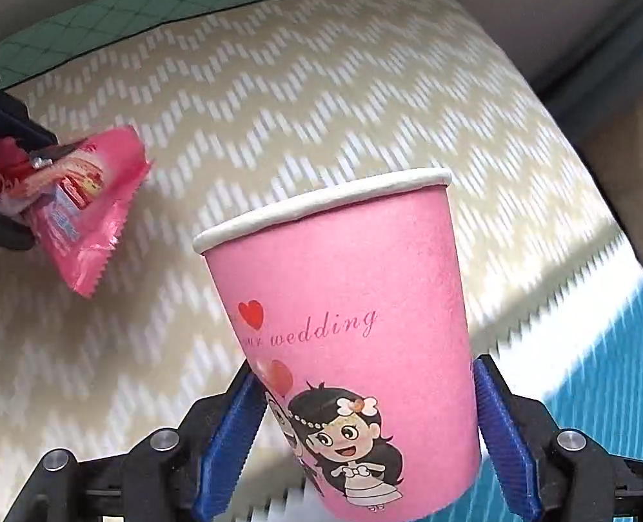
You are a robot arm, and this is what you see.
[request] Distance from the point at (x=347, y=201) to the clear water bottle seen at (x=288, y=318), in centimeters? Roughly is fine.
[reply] no clear water bottle in this image
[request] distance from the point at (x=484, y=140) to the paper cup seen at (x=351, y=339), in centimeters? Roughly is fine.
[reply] 23
